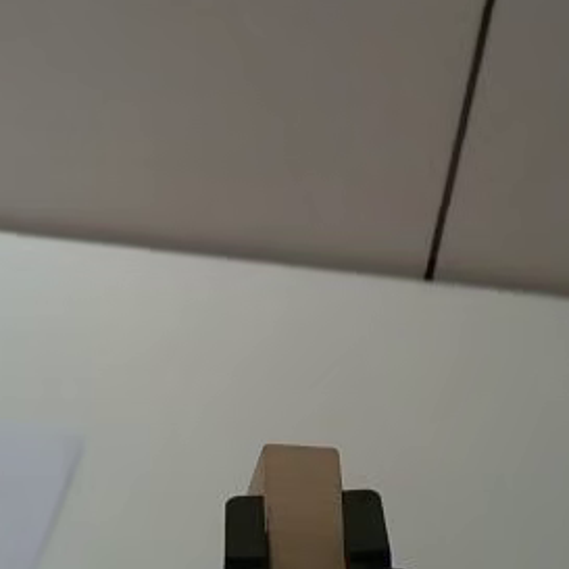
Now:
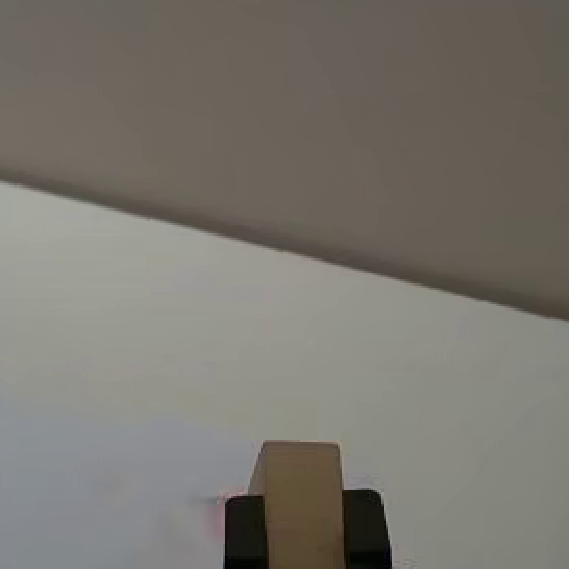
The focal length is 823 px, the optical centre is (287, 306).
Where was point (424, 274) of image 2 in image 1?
[155, 236]
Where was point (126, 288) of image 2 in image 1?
out of view
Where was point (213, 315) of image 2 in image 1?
out of view
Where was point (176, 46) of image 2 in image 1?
out of view
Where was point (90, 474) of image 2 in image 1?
out of view
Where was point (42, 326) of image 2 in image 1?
out of view
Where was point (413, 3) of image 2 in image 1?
out of view
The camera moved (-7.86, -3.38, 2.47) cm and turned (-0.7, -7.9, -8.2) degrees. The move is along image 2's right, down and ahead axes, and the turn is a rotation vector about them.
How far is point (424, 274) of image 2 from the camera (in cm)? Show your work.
Match in image 1: (155, 236)
Lens distortion: small
Without the rotation = (155, 236) rotated by (0.7, 7.9, 8.2) degrees = (281, 217)
Shift in x = 281 - 424 = -143 px
Pixels from centre = 281 - 287 = -6 px
Depth = (focal length × move right - pixels from centre × move ahead) / shift = (823 × (-7.86) - (-6) × 2.47) / (-143) = (-6468.78 - (-14.82)) / (-143) = -6453.96 / (-143) = 45.1 cm
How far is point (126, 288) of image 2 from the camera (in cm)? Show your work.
Match in image 1: out of view, so can't triangulate
Estimated depth ≈ 42.9 cm
